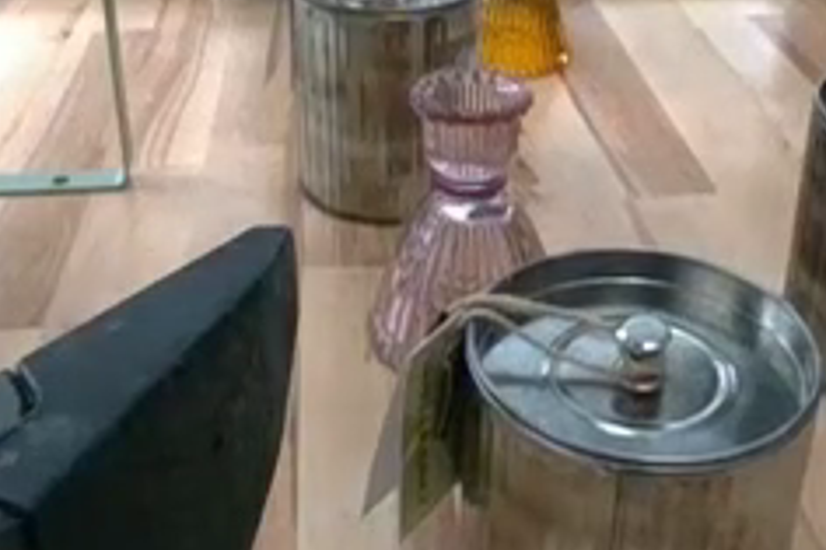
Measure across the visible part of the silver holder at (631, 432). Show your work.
True size: about 9.3 cm
Edges: (404, 488), (799, 488)
Size in pixels = 799 - 404 = 395 px
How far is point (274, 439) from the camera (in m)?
0.098
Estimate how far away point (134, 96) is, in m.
0.585
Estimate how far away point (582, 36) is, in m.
0.682
